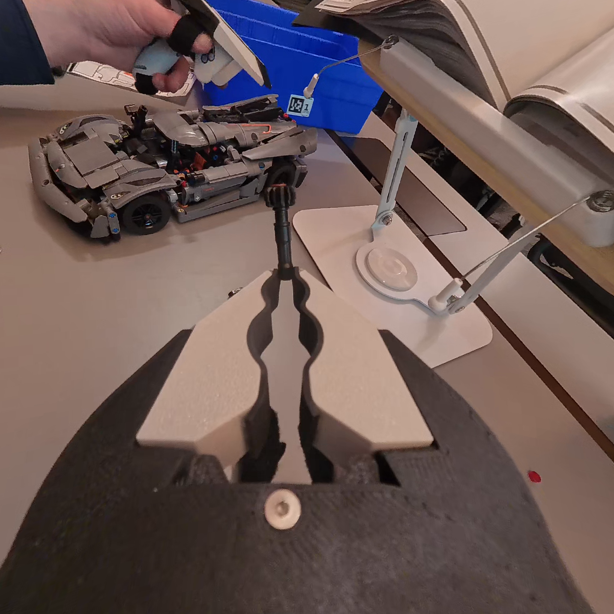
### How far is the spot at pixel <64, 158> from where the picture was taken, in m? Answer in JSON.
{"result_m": 0.240}

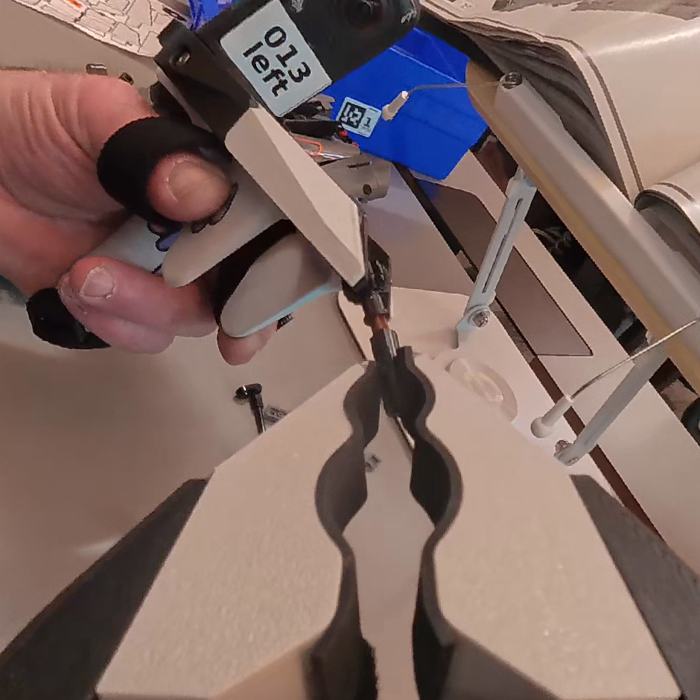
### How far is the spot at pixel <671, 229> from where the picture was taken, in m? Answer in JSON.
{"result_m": 0.279}

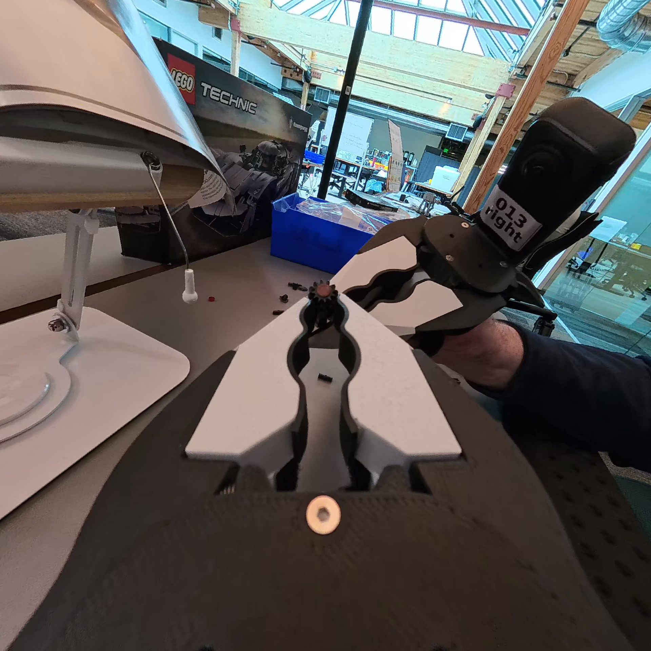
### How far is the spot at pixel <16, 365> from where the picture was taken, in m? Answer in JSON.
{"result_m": 0.214}

